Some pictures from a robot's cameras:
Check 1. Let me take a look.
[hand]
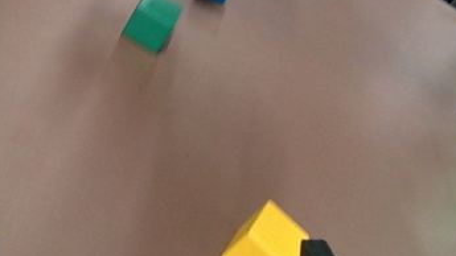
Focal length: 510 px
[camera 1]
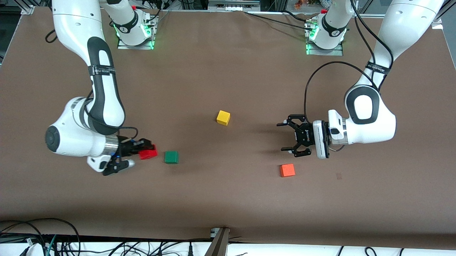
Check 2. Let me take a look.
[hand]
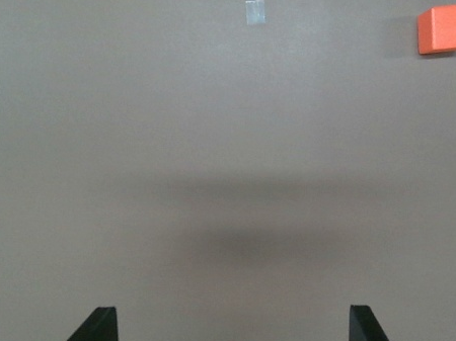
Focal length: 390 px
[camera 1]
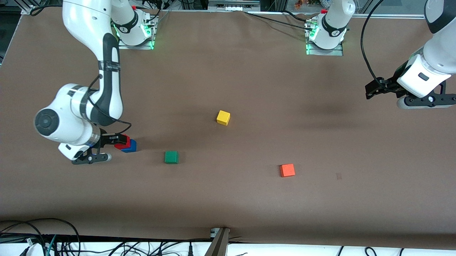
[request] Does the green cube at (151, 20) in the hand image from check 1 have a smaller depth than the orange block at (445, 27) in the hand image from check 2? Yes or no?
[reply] No.
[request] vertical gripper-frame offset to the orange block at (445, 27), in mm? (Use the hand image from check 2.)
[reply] 198 millimeters up.
